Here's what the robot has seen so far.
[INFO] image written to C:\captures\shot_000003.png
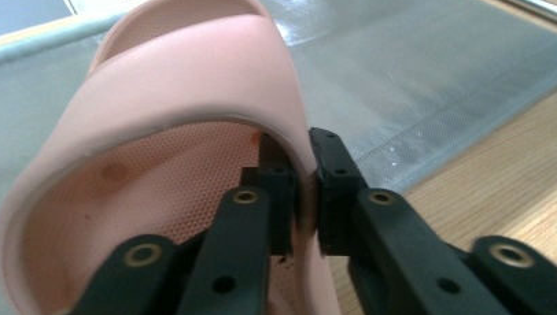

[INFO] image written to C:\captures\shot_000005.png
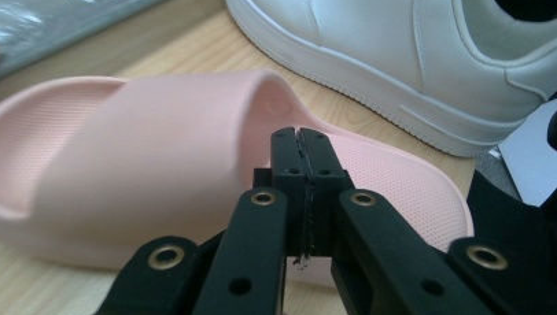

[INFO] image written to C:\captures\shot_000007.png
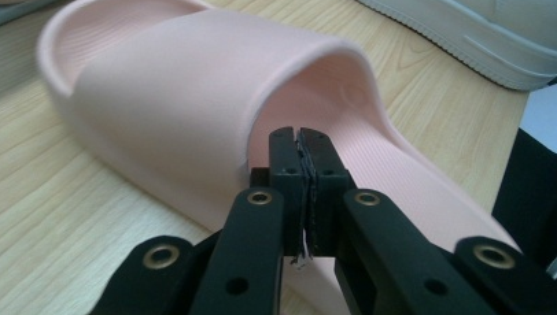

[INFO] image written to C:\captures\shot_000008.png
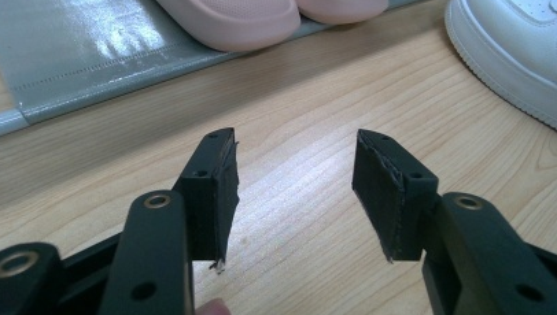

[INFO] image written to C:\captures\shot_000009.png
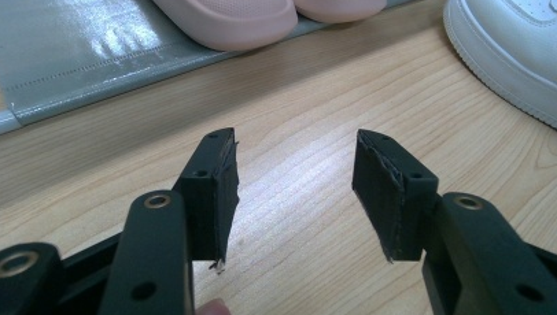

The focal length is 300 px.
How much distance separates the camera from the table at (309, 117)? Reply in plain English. The distance between the camera and the table at (309, 117) comes out to 0.213 m.
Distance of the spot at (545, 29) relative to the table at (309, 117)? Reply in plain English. The distance of the table at (309, 117) from the spot at (545, 29) is about 0.209 m.
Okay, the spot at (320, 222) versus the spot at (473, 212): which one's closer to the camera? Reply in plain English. In the comparison between the spot at (320, 222) and the spot at (473, 212), the closer to the camera is the spot at (473, 212).
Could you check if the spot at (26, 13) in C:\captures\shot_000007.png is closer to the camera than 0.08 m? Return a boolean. false
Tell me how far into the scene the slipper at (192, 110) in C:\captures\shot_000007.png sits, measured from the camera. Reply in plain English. Along the camera's viewing axis, the slipper at (192, 110) in C:\captures\shot_000007.png is 0.118 m out.
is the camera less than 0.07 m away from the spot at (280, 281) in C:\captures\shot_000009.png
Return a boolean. false
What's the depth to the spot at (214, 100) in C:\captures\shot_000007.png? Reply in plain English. The distance between the lens and the spot at (214, 100) in C:\captures\shot_000007.png is 0.113 m.
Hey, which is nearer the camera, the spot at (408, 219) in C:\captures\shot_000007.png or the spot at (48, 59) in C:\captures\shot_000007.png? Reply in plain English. The spot at (408, 219) in C:\captures\shot_000007.png and the spot at (48, 59) in C:\captures\shot_000007.png differ in depth, and the closer of them is the spot at (408, 219) in C:\captures\shot_000007.png.
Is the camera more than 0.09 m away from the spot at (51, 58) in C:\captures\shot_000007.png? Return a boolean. true
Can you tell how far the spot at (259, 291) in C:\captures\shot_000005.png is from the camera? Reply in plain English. The distance from the camera to the spot at (259, 291) in C:\captures\shot_000005.png is 0.050 m.
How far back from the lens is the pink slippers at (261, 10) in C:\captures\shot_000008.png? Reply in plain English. The z-distance from the camera to the pink slippers at (261, 10) in C:\captures\shot_000008.png is 0.211 m.
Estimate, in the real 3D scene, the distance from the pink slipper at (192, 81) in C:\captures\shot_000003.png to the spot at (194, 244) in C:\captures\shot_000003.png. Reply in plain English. A string stretched from the pink slipper at (192, 81) in C:\captures\shot_000003.png to the spot at (194, 244) in C:\captures\shot_000003.png would measure 0.050 m.
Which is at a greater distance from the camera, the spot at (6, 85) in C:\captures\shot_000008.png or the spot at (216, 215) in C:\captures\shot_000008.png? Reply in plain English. Of the spot at (6, 85) in C:\captures\shot_000008.png and the spot at (216, 215) in C:\captures\shot_000008.png, the one sitting further away is the spot at (6, 85) in C:\captures\shot_000008.png.
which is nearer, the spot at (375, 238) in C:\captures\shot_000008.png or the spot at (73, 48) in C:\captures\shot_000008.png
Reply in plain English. Of the two, the spot at (375, 238) in C:\captures\shot_000008.png and the spot at (73, 48) in C:\captures\shot_000008.png, the one nearest the camera is the spot at (375, 238) in C:\captures\shot_000008.png.
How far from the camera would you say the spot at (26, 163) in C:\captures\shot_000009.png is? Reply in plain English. The distance between the camera and the spot at (26, 163) in C:\captures\shot_000009.png comes out to 0.157 m.
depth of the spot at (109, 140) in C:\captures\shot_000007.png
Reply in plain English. Looking through the camera, the spot at (109, 140) in C:\captures\shot_000007.png is about 0.141 m away.
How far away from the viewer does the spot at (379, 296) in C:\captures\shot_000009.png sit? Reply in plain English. Along the camera's viewing axis, the spot at (379, 296) in C:\captures\shot_000009.png is 0.157 m out.
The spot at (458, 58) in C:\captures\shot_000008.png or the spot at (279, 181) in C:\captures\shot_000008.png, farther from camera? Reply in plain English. Checking the spot at (458, 58) in C:\captures\shot_000008.png against the spot at (279, 181) in C:\captures\shot_000008.png, the farther from the camera turns out to be the spot at (458, 58) in C:\captures\shot_000008.png.
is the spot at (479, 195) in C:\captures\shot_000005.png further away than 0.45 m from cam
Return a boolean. false
